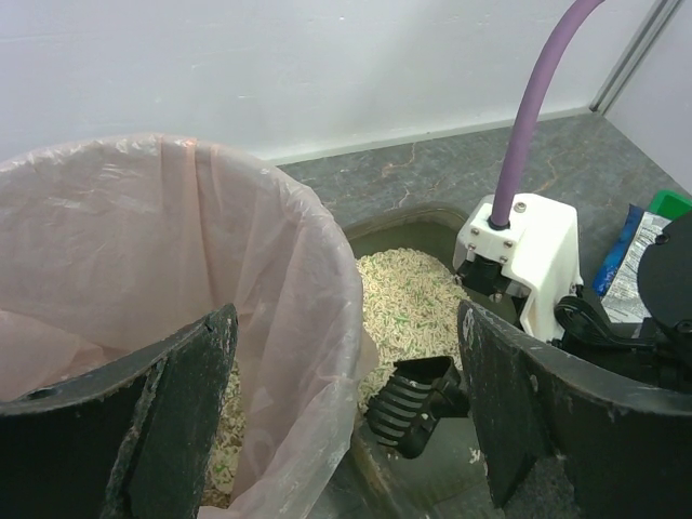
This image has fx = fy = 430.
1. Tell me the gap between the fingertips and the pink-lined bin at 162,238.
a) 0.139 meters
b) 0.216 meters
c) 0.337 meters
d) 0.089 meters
b) 0.216 meters
